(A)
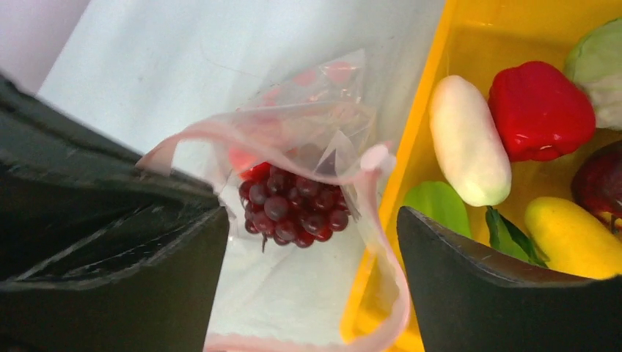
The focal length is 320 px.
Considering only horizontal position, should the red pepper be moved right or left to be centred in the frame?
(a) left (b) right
a
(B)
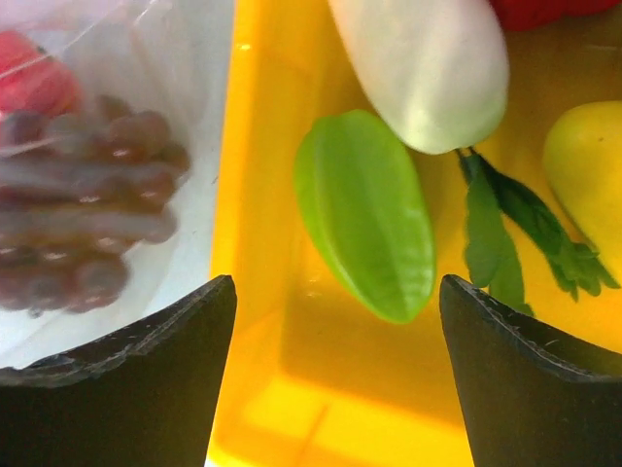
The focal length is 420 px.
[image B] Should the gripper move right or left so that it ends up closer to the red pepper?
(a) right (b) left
a
